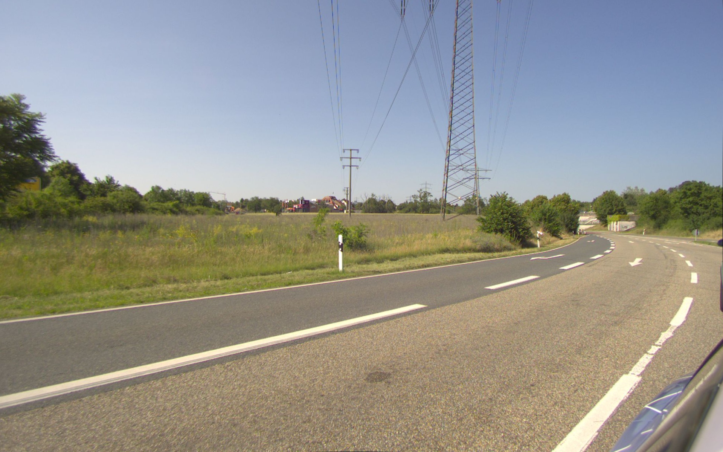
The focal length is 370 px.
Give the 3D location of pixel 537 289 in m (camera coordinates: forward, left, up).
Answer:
(8.55, -4.14, -1.50)

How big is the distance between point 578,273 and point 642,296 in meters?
3.85

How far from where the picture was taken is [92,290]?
323 inches

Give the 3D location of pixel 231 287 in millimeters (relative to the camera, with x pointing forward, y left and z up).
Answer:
(8672, 2897, -1472)

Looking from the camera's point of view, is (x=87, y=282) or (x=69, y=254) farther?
(x=69, y=254)

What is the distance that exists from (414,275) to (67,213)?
35.0m

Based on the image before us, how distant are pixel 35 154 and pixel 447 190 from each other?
53764 millimetres

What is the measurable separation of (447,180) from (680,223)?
43514mm

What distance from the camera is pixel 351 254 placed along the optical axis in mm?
14564

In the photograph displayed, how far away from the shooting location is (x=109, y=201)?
50.2 m

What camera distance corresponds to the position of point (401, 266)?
1252 cm

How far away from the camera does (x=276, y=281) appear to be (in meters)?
9.38

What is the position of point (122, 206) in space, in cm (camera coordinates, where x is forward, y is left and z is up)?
(5114, 3207, 201)

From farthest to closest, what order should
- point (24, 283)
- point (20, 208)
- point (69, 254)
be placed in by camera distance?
point (20, 208) → point (69, 254) → point (24, 283)

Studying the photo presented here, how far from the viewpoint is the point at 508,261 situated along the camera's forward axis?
15011mm

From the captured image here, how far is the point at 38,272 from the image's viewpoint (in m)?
9.44

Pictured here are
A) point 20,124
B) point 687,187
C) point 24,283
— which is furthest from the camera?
point 687,187

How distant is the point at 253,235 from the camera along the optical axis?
73.9ft

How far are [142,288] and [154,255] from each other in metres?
3.95

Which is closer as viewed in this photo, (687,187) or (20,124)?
(20,124)

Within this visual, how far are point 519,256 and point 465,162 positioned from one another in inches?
1883

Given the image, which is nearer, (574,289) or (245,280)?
(574,289)

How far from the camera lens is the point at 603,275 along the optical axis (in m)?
11.2
